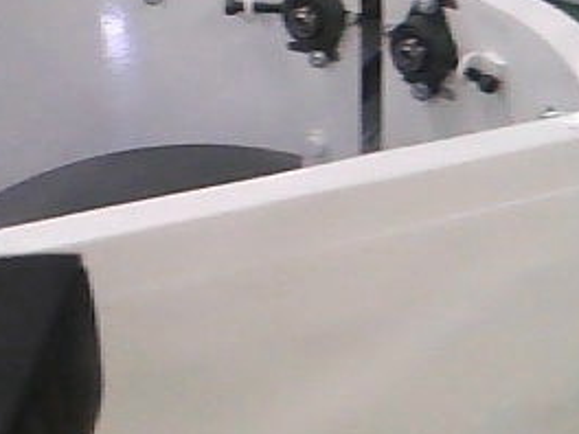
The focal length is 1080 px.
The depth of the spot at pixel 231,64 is 109.0 cm.
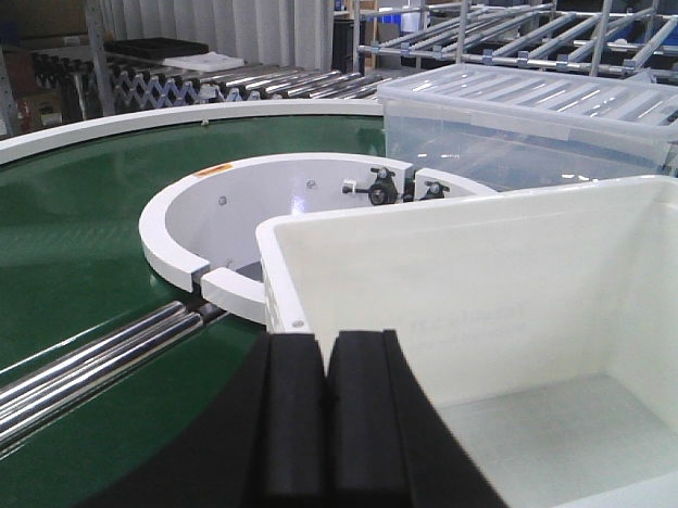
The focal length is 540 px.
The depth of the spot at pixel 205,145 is 137.9 cm.
